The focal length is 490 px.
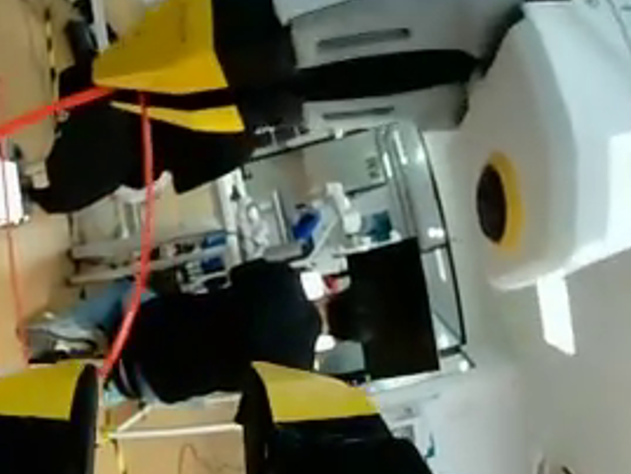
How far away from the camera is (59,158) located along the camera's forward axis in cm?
117.6

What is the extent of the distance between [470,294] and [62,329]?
5029 mm

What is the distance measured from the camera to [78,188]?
1.217 meters

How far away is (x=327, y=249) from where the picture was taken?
322.7 centimetres

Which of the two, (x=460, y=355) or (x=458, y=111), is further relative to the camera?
(x=460, y=355)

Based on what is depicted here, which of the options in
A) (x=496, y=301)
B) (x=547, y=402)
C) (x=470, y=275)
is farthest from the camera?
(x=470, y=275)

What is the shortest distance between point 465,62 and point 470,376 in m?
5.194

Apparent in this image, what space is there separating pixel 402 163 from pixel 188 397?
4684 mm

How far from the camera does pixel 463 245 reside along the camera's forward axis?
575.4 cm

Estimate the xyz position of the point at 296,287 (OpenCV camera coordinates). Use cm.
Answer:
(-5.8, 16.4, 162.2)

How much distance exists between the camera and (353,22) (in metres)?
0.120

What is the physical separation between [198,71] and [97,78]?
0.037m

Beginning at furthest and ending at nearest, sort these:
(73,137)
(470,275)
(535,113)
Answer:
1. (470,275)
2. (73,137)
3. (535,113)

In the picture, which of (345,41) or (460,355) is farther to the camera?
(460,355)

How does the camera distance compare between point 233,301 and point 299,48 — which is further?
point 233,301

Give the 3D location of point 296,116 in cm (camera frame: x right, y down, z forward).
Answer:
(-0.6, -4.2, 16.9)

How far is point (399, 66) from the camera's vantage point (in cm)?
15.0

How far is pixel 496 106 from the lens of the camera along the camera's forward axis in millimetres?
132

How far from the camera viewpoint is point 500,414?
464.5cm

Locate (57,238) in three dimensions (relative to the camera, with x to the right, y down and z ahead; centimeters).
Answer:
(-108.6, 2.9, 190.5)

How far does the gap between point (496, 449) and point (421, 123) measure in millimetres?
5287

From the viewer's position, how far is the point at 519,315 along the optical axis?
4.405 m
